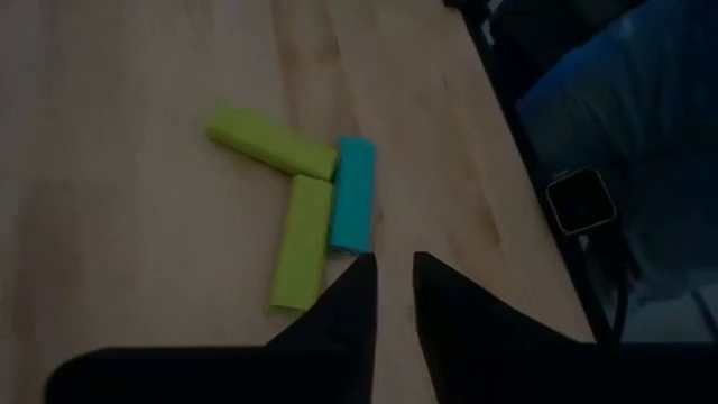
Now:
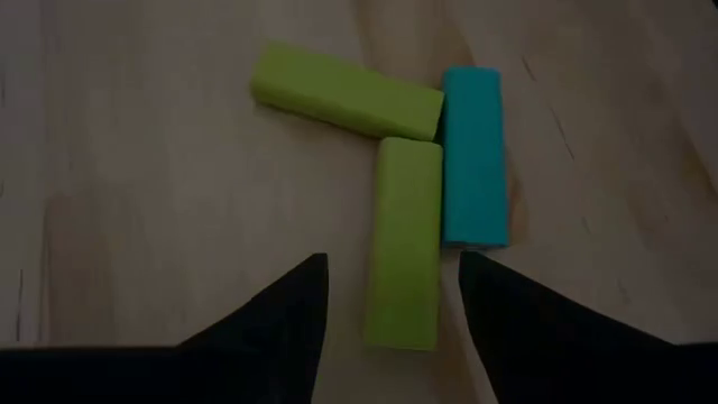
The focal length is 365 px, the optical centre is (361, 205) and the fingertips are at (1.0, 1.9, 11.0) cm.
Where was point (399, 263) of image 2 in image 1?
[297, 255]
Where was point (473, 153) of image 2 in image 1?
[354, 192]
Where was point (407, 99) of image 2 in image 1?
[314, 152]
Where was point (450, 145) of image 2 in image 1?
[340, 185]
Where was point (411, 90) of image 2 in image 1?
[317, 147]
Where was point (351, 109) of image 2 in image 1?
[276, 153]
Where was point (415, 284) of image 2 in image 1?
[306, 269]
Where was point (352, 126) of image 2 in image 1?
[275, 164]
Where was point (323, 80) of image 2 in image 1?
[259, 132]
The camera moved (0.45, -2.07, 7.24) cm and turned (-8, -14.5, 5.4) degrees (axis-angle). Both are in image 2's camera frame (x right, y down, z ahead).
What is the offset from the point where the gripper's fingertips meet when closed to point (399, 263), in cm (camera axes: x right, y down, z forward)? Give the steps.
In image 1: (297, 255)
Lens distortion: small
With the camera's turn undone = (297, 255) rotated by (8, 14.5, -5.4) degrees = (393, 205)
Disparity in y = 205 - 263 = -58 px
Pixels from centre = 205 - 205 = 0 px
Depth = (focal length * move down - pixels from centre * move ahead) / disparity = (365 * (-2.07) - 0 * 7.24) / (-58) = (-755.55 - 0) / (-58) = -755.55 / (-58) = 13.0 cm
Right of the camera = (x - centre x) * depth / focal length = (399 - 361) * 13.0 / 365 = 1.4 cm
Down from the camera = (y - centre y) * depth / focal length = (263 - 205) * 13.0 / 365 = 2.1 cm
Offset = (right, down, depth) - fingertips = (1.4, 2.1, 13.0) - (1.0, 1.9, 11.0) = (0.4, 0.2, 2.0) cm
Would the fingertips close on that exact spot? no
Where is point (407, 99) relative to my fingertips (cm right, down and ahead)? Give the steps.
In image 1: (314, 152)
Lens distortion: small
With the camera's turn undone = (314, 152) rotated by (8, 14.5, -5.4) degrees = (399, 99)
Disparity in x = 399 - 407 = -8 px, too small to triangulate
Depth: about 14.8 cm
Right of the camera = (x - centre x) * depth / focal length = (407 - 361) * 14.8 / 365 = 1.9 cm
Down from the camera = (y - centre y) * depth / focal length = (99 - 205) * 14.8 / 365 = -4.3 cm
Offset = (right, down, depth) - fingertips = (1.9, -4.3, 14.8) - (1.0, 1.9, 11.0) = (0.9, -6.2, 3.8) cm
Would the fingertips close on that exact spot? no
